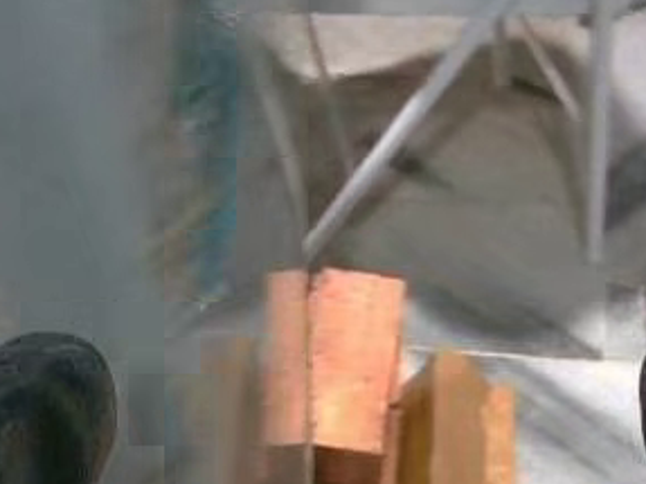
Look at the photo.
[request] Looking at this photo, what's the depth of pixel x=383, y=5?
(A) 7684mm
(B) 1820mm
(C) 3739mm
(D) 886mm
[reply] D
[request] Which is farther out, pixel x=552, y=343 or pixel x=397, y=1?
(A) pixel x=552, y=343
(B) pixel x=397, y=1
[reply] A
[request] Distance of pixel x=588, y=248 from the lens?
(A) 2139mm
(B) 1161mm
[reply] B
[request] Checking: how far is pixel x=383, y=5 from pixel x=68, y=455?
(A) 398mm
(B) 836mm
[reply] B
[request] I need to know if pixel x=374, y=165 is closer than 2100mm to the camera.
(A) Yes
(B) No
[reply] A
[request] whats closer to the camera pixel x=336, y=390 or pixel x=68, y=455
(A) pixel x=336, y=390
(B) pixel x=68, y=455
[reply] B
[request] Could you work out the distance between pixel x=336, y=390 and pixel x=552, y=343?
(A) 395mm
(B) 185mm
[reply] A
